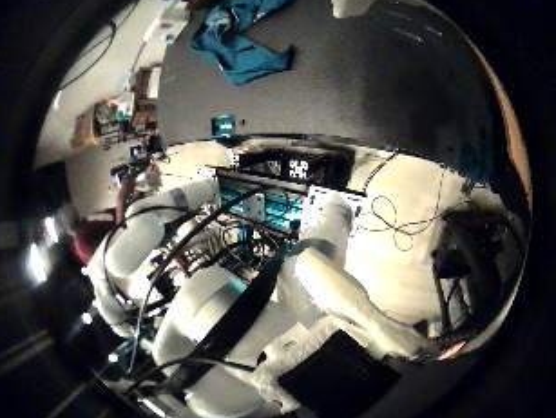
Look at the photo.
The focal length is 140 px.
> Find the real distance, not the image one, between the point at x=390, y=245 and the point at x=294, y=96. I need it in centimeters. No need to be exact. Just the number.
126
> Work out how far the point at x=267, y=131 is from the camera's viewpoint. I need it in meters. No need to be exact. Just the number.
0.23
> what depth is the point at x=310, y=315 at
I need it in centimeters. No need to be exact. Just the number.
12
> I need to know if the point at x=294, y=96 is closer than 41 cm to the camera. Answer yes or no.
Yes.
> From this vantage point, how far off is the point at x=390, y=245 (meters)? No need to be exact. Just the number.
0.91
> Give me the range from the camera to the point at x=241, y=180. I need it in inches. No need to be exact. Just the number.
17
